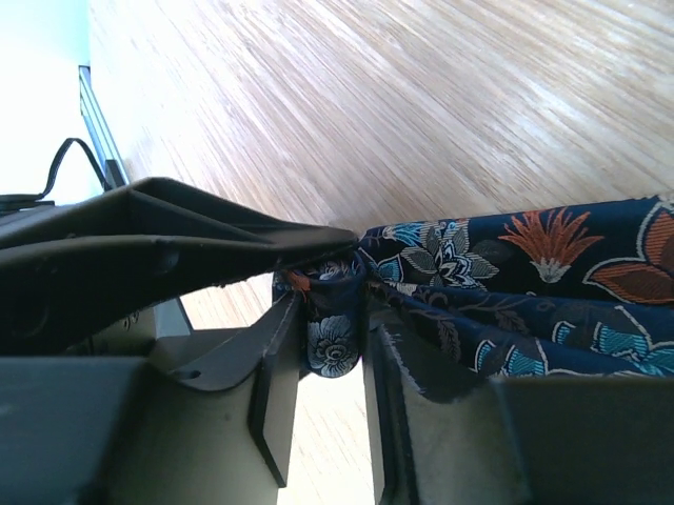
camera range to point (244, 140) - 225 mm
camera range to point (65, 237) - 96 mm
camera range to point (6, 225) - 89 mm
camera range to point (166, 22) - 295 mm
